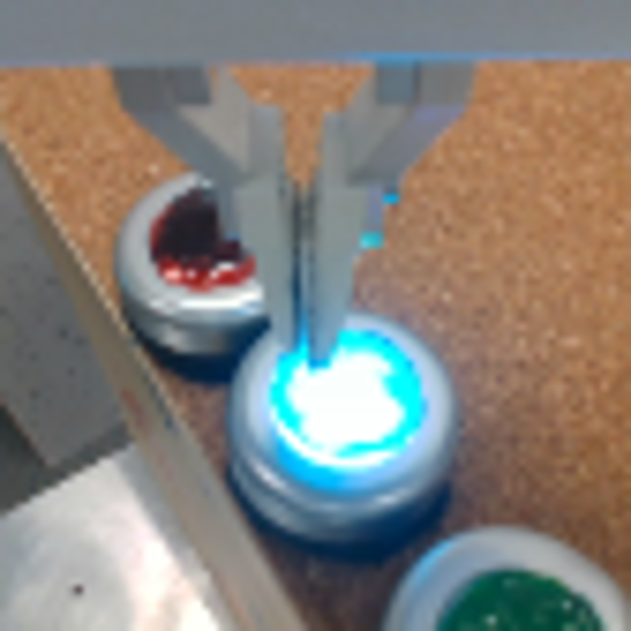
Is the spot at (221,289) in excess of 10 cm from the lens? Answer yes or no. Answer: yes
